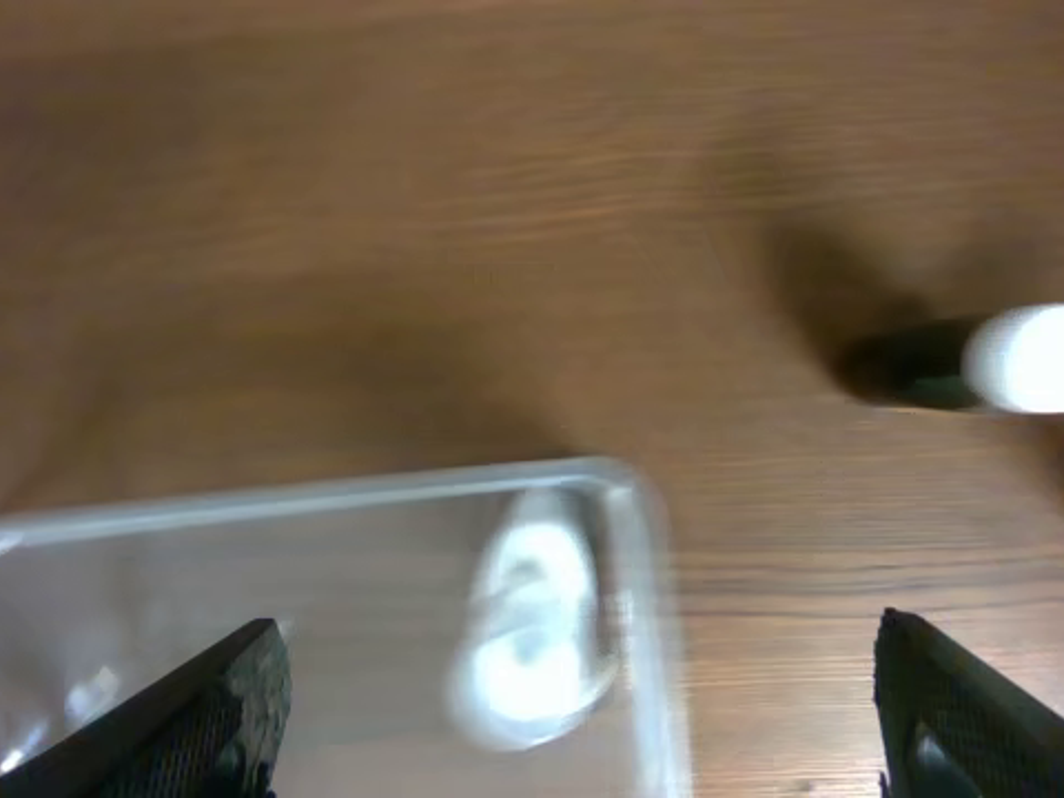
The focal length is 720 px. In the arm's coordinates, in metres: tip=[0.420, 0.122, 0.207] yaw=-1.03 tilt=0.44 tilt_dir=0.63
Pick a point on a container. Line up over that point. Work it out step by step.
Container: at (25, 617)
Going straight down, the gripper lands at: (576, 484)
Error right in the image ≈ -0.248 m
Error up in the image ≈ -0.065 m
Image right, in the arm's axes = (cos(yaw), sin(yaw)) = (cos(-1.03), sin(-1.03)) = (0.515, -0.857)
Image up, in the arm's axes = (-sin(yaw), cos(yaw)) = (0.857, 0.515)
Move = error right × image right + error up × image up = -0.248 × (0.515, -0.857) + (-0.065) × (0.857, 0.515) = (-0.183, 0.179) m
Target = tip + move = (0.420, 0.122) + (-0.183, 0.179) = (0.237, 0.301) m
Distance to move = √((-0.183)² + 0.179²) = 0.256 m
Lined up before moving (within 0.02 m)? 0.256 ≥ 0.02, so no
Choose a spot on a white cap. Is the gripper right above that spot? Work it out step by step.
White cap: at (1051, 353)
Going straight down, the gripper lands at: (576, 484)
Error right in the image ≈ 0.130 m
Error up in the image ≈ 0.049 m
Image right, in the arm's axes = (cos(yaw), sin(yaw)) = (cos(-1.03), sin(-1.03)) = (0.515, -0.857)
Image up, in the arm's axes = (-sin(yaw), cos(yaw)) = (0.857, 0.515)
Move = error right × image right + error up × image up = 0.130 × (0.515, -0.857) + 0.049 × (0.857, 0.515) = (0.109, -0.086) m
Target = tip + move = (0.420, 0.122) + (0.109, -0.086) = (0.529, 0.036) m
Distance to move = √(0.109² + (-0.086)²) = 0.139 m
Lined up (within 0.02 m)? 0.139 ≥ 0.02, so no
